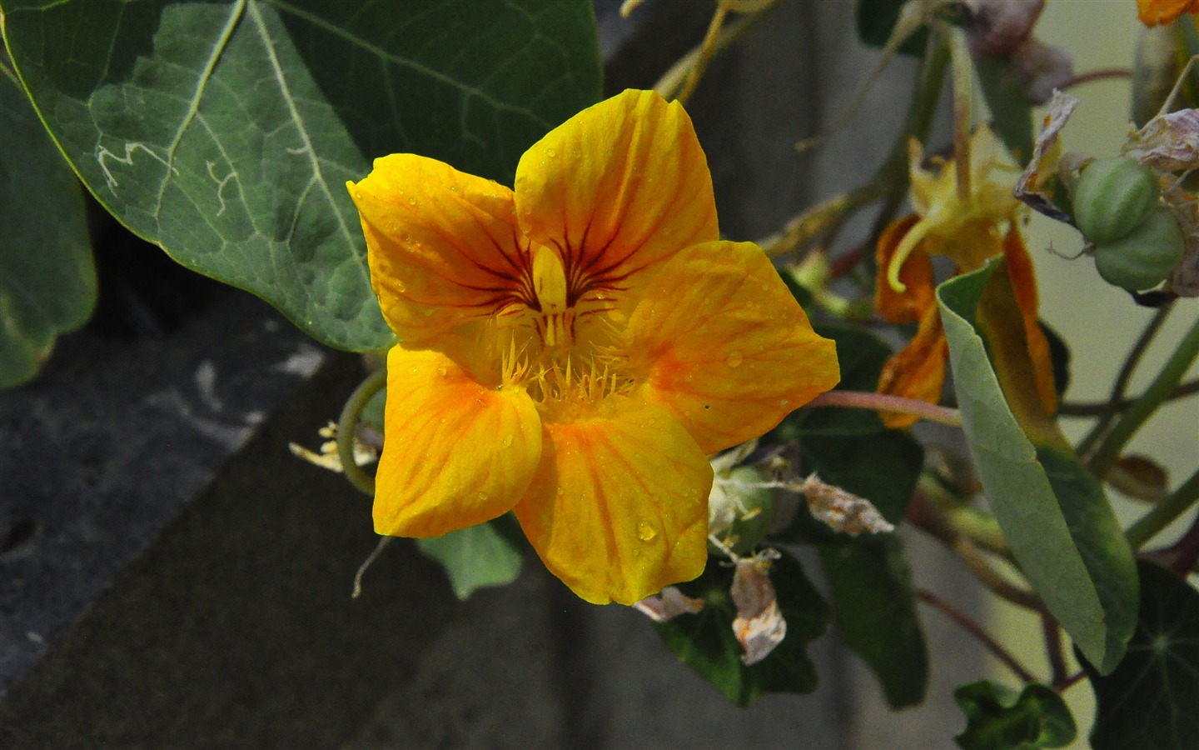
Let's figure out how wide the yellow petal at column 727, row 343 is.
Looks like 2.1 centimetres.

how far away is the green seed pod at column 1143, row 253 from the camera in this shot
Around 15.5 centimetres.

Can u tell how long the green seed pod at column 1143, row 253 is
1.1 centimetres, roughly.

What size is the small leaf at column 1038, row 490 along its longest edge?
Estimated 4.8 centimetres.

